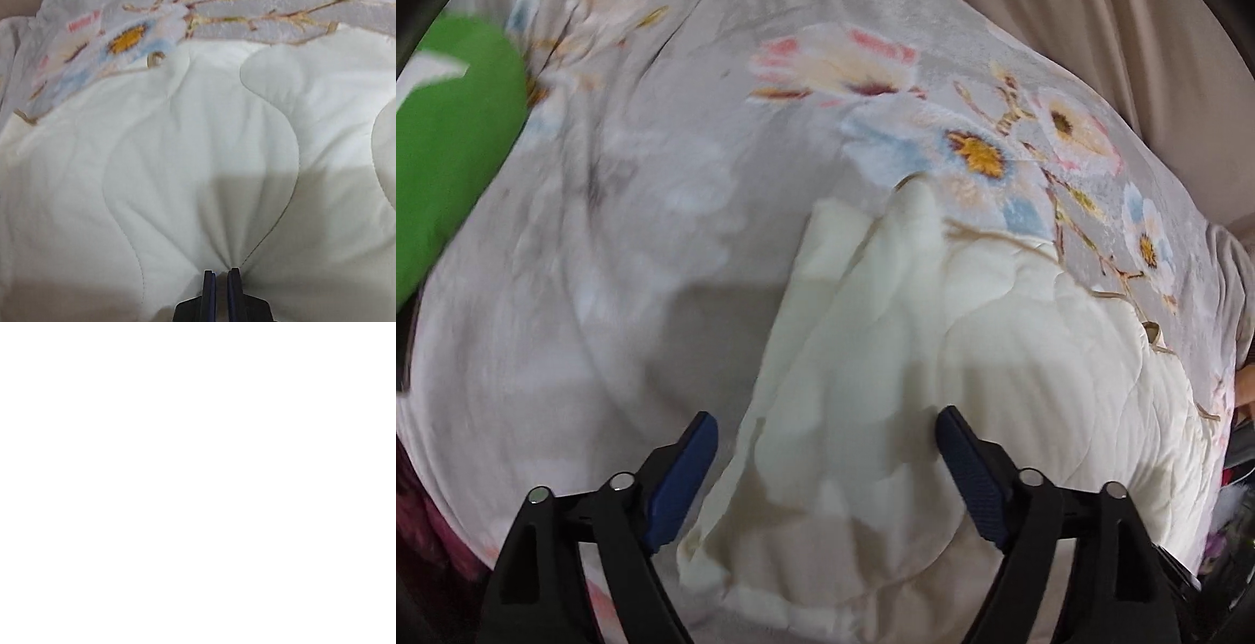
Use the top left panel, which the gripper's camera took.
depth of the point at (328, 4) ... 23.8 centimetres.
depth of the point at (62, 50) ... 42.3 centimetres.
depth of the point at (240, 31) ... 25.8 centimetres.
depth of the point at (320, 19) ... 23.2 centimetres.
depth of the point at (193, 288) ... 12.5 centimetres.
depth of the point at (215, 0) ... 30.5 centimetres.
